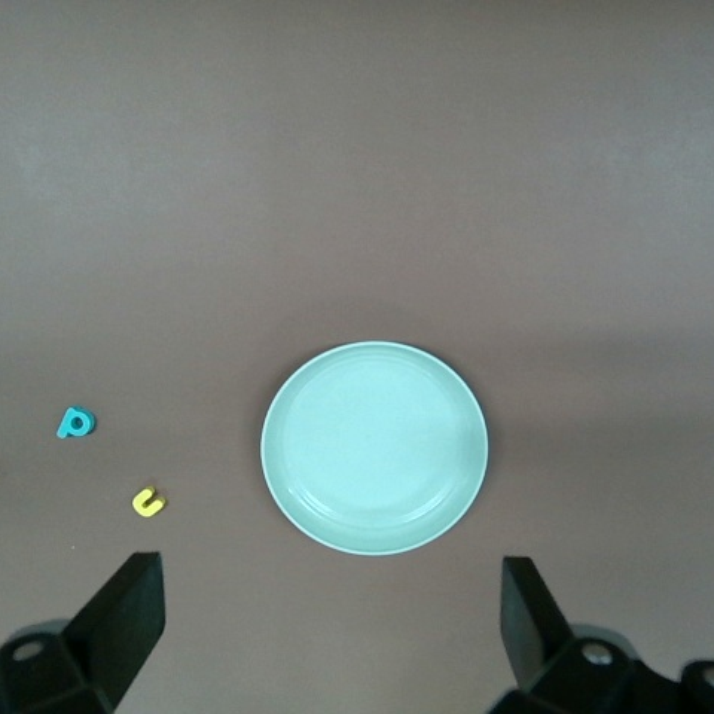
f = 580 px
The green plate has a depth from the camera of 523 mm.
The breadth of the green plate is about 200 mm.
